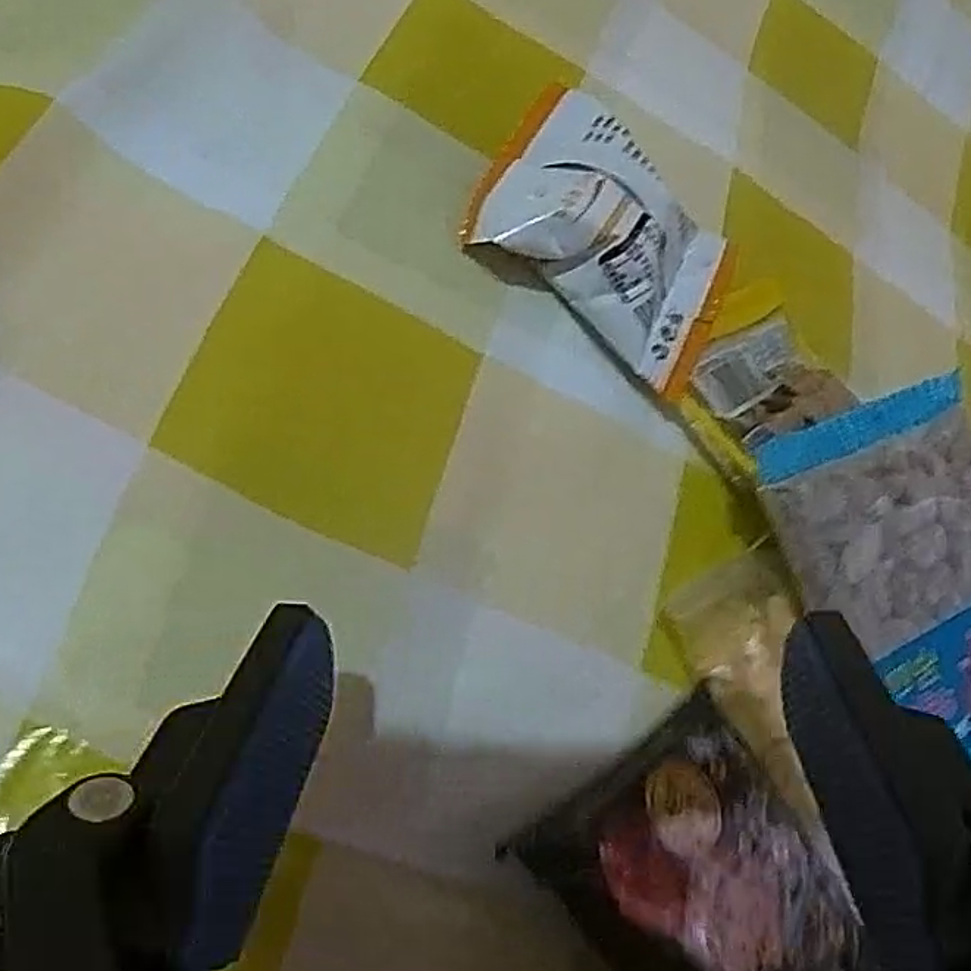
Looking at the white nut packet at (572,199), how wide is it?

It measures about 39 mm.

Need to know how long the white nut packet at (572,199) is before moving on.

About 68 mm.

